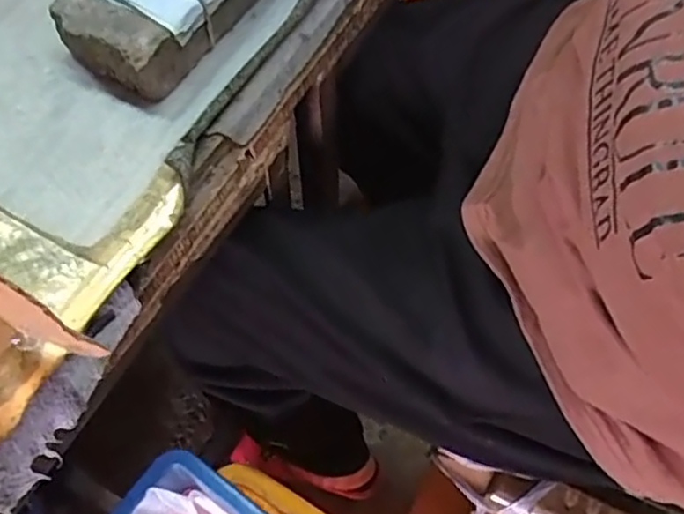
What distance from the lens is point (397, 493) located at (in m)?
0.818

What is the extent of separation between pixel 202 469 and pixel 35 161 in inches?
10.29

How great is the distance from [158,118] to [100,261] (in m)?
0.105

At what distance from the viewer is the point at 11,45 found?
1.540 feet

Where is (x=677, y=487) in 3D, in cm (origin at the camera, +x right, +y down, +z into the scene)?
(17.6, 12.2, 38.5)

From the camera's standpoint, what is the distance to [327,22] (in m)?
0.487

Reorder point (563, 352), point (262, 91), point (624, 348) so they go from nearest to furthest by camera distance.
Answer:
1. point (624, 348)
2. point (563, 352)
3. point (262, 91)

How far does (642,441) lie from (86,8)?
16.32 inches

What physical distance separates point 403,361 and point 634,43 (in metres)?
0.214

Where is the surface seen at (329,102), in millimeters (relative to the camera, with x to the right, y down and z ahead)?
(-11, -119, 548)

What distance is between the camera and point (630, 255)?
279 millimetres

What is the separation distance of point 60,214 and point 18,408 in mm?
117

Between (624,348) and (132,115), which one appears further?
(132,115)

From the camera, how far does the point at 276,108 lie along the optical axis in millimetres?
465

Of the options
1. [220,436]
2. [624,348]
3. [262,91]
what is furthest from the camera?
[220,436]

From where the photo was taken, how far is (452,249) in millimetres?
438

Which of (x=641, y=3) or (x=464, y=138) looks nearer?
(x=641, y=3)

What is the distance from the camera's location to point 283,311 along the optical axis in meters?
0.452

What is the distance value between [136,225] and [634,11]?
0.275 meters

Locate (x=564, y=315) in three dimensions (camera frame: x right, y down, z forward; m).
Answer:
(0.112, 0.030, 0.367)

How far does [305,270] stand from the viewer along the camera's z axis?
0.461 meters

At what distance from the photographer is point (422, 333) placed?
0.422 meters

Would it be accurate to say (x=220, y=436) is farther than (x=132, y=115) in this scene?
Yes
